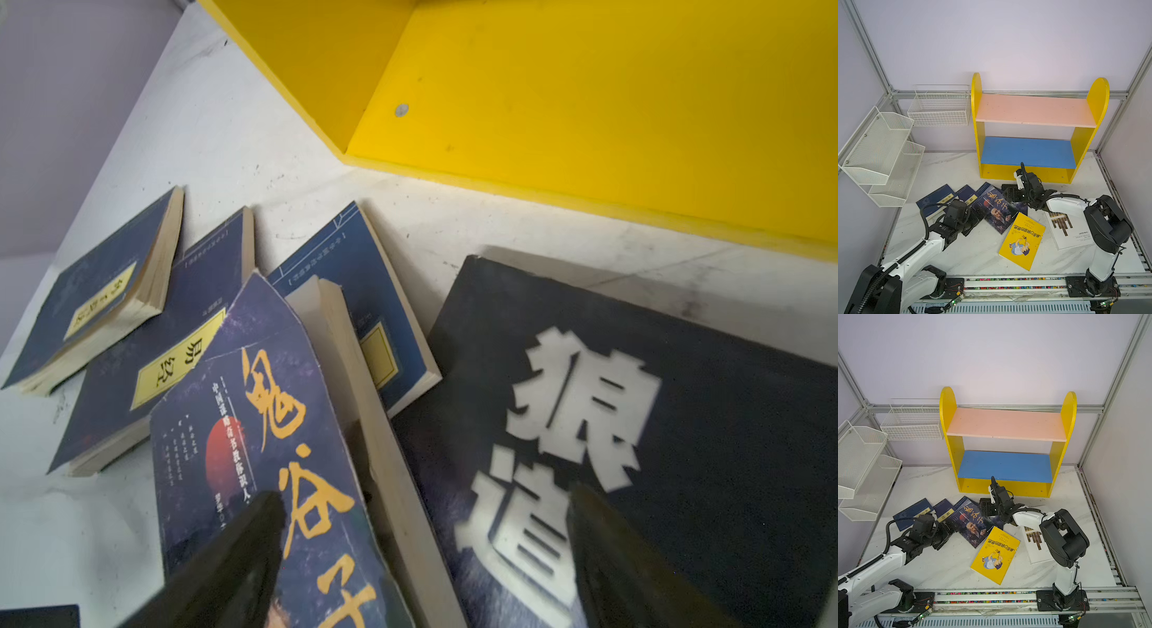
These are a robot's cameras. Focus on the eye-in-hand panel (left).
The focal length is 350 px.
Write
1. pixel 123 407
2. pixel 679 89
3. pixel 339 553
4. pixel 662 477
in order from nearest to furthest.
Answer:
pixel 662 477 → pixel 339 553 → pixel 679 89 → pixel 123 407

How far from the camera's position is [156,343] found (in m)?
0.26

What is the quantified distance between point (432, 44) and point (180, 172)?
0.28 meters

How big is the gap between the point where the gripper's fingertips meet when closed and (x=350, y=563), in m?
0.07

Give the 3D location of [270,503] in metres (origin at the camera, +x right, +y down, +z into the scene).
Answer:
(-0.038, 0.045, 0.091)

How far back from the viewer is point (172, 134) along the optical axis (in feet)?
1.25

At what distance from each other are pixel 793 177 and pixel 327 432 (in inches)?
8.09

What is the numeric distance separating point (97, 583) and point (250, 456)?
189 millimetres

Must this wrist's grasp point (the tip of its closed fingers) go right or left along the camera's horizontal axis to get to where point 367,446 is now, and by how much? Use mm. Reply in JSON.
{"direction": "left", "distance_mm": 19}

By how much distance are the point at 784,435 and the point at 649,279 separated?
7.0cm

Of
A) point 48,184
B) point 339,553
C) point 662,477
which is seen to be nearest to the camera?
point 662,477

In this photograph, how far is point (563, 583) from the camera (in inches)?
4.95

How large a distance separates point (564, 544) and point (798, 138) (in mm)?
174

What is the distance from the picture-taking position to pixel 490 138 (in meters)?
0.20

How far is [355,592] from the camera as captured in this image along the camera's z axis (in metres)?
0.14

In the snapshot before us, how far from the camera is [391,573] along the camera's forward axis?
127 millimetres

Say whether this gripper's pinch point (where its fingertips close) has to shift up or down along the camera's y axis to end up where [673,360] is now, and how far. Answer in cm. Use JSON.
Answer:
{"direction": "up", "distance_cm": 3.3}

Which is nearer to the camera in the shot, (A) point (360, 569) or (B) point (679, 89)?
(A) point (360, 569)

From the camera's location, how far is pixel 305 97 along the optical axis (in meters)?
0.20

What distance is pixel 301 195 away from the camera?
0.27m

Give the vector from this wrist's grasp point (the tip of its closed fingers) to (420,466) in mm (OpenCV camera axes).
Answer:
(2, 16, 64)

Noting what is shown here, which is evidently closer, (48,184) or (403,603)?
(403,603)

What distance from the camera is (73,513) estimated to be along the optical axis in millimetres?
272

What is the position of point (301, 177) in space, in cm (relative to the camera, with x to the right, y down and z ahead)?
(-9.1, -9.9, 27.1)

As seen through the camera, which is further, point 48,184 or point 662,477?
point 48,184

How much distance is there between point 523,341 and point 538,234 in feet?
0.20

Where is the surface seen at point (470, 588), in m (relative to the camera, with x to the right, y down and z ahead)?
(0.020, 0.100, 0.139)
